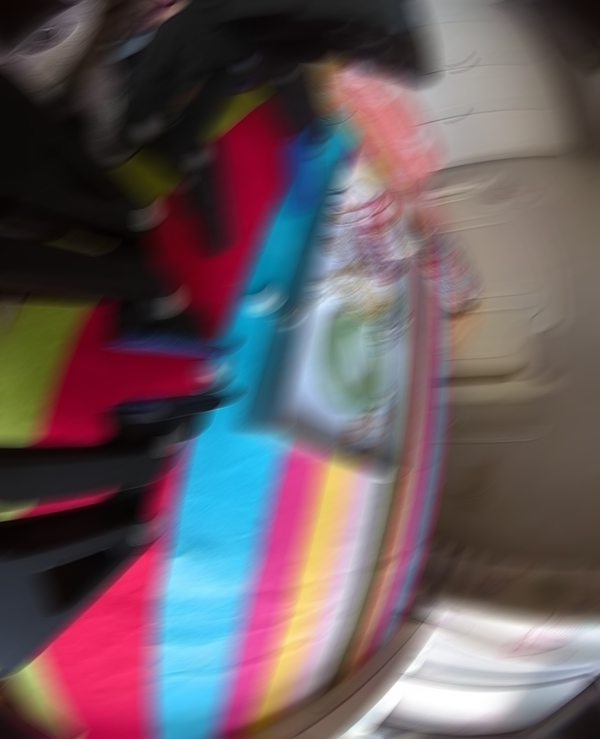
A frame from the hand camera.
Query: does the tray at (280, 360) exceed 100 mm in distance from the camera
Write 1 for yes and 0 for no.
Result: 1
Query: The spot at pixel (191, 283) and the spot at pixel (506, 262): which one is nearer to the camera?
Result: spot at pixel (191, 283)
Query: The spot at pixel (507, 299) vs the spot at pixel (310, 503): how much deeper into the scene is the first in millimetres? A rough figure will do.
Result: 850
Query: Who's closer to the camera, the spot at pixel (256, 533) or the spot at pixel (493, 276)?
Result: spot at pixel (256, 533)
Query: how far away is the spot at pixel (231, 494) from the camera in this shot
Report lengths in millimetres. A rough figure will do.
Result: 145
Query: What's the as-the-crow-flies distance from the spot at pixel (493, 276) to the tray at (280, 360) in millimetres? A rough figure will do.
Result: 1493
